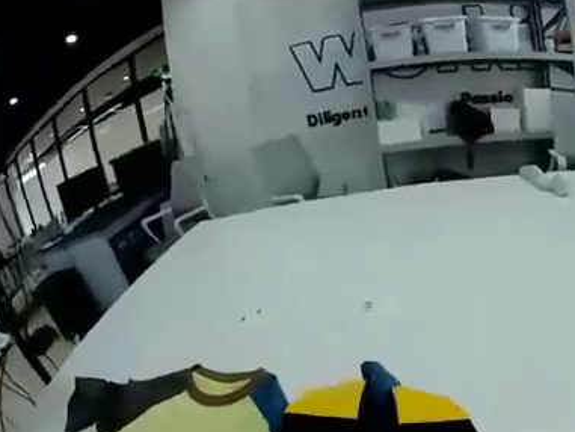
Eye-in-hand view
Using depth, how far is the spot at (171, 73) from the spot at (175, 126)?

0.5 m.

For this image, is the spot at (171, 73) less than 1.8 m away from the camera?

No.

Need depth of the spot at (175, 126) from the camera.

2.5 m.

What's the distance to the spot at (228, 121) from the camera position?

2.6 m.

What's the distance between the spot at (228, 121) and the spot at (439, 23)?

1.8 m.

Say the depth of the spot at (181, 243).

1.1 m.

